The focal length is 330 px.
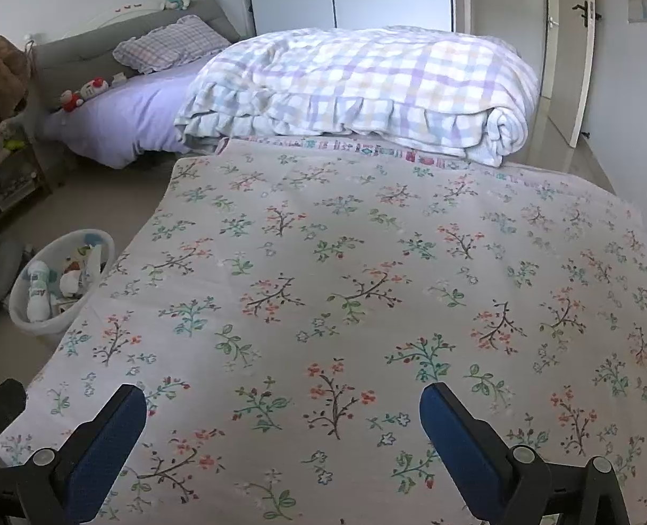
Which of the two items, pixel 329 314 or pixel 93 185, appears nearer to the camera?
pixel 329 314

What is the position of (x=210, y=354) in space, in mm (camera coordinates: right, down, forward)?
(-87, 71, 237)

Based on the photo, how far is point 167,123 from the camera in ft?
2.50

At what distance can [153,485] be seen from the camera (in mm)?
155

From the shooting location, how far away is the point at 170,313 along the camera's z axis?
26.7cm

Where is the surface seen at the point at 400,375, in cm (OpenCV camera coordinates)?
(5.7, 8.0, 22.2)

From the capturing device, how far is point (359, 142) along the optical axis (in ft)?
1.61

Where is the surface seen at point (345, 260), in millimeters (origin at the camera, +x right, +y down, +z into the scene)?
(21, -2, 312)

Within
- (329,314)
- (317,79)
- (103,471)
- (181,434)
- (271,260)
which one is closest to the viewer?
(103,471)

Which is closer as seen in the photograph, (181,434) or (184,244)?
(181,434)

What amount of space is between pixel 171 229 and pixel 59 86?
1.53 meters

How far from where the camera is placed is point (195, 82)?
0.59 metres

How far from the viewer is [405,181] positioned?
1.392 feet

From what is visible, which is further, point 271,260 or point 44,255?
point 44,255

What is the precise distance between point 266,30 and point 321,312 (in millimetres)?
2951

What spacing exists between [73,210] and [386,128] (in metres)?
1.30

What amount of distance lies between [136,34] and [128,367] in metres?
2.06

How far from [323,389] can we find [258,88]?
55.0cm

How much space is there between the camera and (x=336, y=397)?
21.2cm

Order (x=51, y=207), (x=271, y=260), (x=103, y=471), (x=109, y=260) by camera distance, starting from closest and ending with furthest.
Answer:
(x=103, y=471) < (x=271, y=260) < (x=109, y=260) < (x=51, y=207)

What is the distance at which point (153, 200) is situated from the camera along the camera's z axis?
104.9 centimetres

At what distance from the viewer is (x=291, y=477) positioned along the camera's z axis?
0.553ft

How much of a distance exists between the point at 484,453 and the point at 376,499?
5.10 inches
